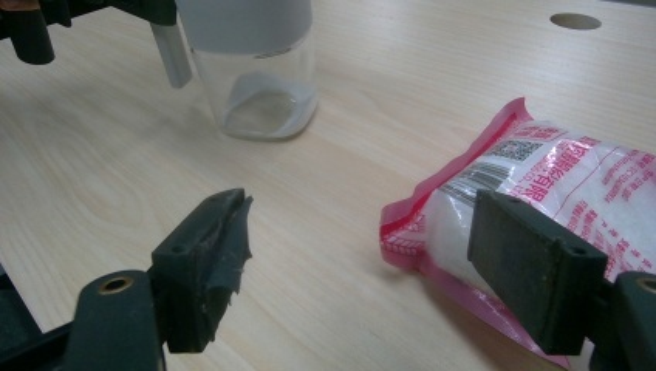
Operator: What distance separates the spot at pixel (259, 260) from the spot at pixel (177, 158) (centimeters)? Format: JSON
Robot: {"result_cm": 11.4}
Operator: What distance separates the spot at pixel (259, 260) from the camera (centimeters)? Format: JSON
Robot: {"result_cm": 18.1}
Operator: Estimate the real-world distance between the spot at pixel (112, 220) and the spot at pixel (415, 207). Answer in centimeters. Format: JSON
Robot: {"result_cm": 18.2}
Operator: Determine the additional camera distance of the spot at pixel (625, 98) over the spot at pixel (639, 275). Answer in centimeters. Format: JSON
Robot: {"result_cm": 20.0}
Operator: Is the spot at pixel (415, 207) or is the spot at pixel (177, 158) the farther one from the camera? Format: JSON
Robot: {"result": "spot at pixel (177, 158)"}
